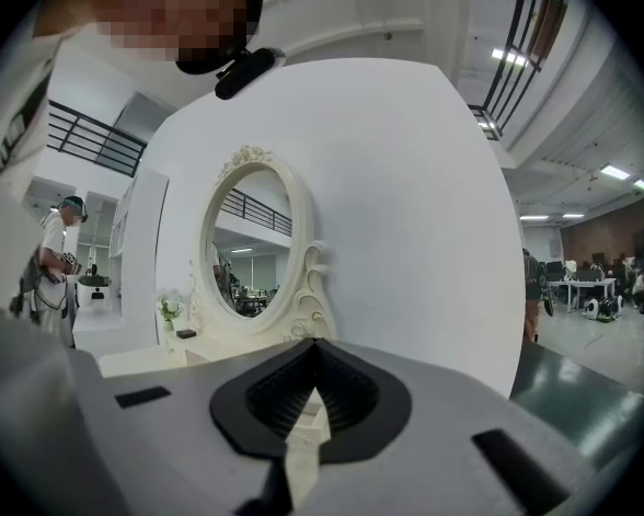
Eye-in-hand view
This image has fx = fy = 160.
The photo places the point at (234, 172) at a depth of 573mm.
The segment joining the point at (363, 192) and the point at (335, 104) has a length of 433mm.
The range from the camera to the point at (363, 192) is 459mm.
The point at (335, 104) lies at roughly 520mm from the camera.
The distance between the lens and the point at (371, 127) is 466mm.
